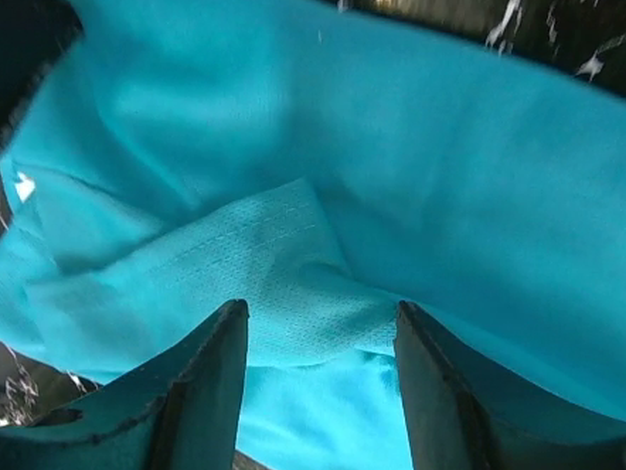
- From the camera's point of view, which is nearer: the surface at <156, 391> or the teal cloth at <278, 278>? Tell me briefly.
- Looks like the surface at <156, 391>.
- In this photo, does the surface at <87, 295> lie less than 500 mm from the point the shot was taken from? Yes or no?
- Yes
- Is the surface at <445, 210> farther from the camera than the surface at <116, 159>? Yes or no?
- No
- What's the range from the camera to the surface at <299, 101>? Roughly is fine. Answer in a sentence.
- That's 169 mm.
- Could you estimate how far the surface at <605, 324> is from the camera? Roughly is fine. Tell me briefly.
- Approximately 161 mm.
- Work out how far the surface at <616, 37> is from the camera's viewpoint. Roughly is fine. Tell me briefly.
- Close to 131 mm.
